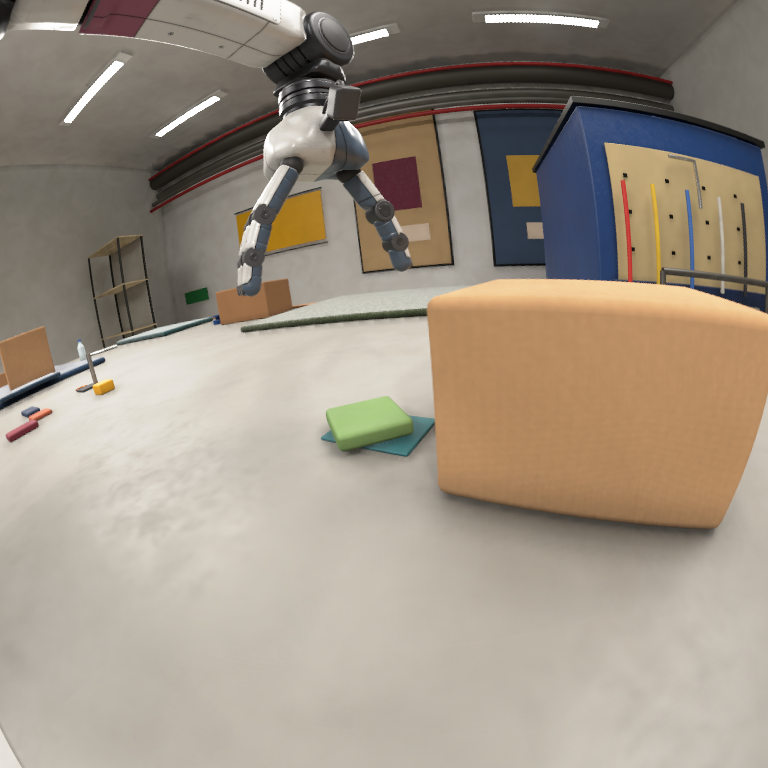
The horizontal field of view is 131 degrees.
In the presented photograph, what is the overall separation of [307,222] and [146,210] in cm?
386.4

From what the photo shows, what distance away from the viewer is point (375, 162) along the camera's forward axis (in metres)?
4.146

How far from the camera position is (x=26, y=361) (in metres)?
1.169

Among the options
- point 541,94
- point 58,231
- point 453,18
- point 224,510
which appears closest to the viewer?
point 224,510

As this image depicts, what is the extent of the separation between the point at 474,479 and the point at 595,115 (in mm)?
2202

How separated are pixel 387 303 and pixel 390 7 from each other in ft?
12.443

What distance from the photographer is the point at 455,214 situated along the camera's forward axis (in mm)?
4197

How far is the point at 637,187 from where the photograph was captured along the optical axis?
1288 mm

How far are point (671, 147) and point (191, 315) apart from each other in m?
7.576

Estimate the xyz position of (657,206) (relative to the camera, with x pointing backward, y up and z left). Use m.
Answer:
(-1.284, 1.023, -1.576)

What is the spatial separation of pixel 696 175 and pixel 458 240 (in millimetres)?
3445

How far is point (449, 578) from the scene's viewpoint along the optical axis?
19.6cm

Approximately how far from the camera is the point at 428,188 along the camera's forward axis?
4109mm

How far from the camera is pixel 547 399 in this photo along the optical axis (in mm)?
205

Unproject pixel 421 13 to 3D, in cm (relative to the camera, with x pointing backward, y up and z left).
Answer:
(-211.6, 423.3, -42.8)

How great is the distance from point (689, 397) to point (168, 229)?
788.6 cm

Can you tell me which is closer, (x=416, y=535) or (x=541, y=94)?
(x=416, y=535)

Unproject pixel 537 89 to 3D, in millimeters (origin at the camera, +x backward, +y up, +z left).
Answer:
(-3039, 4100, -2137)

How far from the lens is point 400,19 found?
2234 mm

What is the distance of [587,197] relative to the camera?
151.3 cm

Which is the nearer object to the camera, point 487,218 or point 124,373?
point 124,373

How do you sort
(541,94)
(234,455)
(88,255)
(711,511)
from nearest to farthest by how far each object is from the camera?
(711,511)
(234,455)
(541,94)
(88,255)

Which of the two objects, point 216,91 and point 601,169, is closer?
point 601,169
